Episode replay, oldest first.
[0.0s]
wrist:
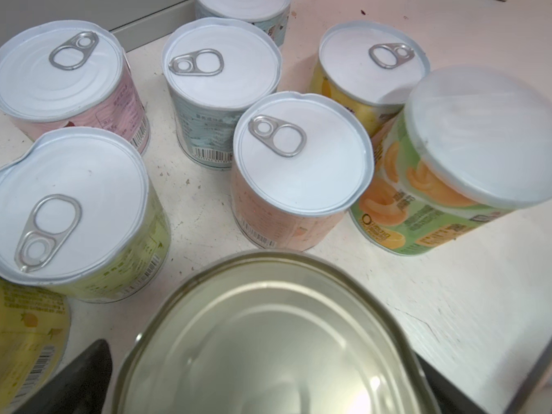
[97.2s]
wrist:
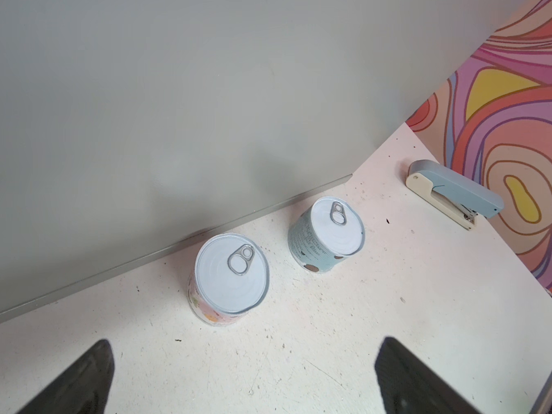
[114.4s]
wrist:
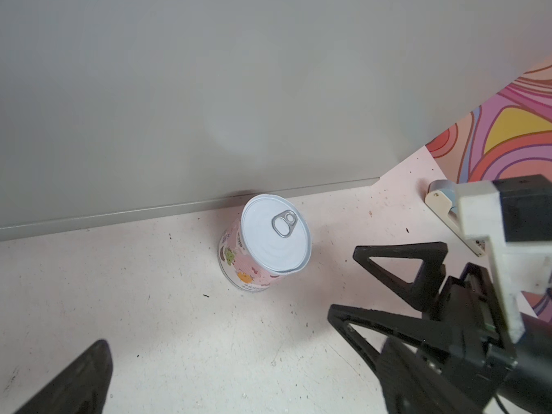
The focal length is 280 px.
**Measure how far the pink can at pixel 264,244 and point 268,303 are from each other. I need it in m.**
0.075

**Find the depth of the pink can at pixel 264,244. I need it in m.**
0.246

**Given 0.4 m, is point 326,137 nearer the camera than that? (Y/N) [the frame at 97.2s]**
Y

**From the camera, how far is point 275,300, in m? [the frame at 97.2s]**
0.332

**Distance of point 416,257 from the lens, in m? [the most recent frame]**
0.271

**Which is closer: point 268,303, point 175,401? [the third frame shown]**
point 175,401

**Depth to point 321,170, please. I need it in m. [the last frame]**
0.342

